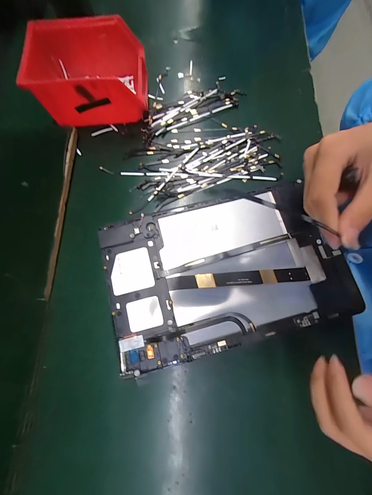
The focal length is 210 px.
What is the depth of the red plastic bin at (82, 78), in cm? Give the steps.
Edge pixels: (15, 79), (148, 79)
Real size ≈ 18.3 cm
Apparent size = 148 - 15 = 133 px
Distance from the camera = focal length * real size / apparent size = 210 * 18.3 / 133 = 28.9 cm
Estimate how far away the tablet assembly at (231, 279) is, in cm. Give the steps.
Edge pixels: (112, 318), (343, 252)
Real size ≈ 24.5 cm
Apparent size = sqrt((343 - 112)^2 + (318 - 252)^2) = 240 px
Distance from the camera = focal length * real size / apparent size = 210 * 24.5 / 240 = 21.4 cm
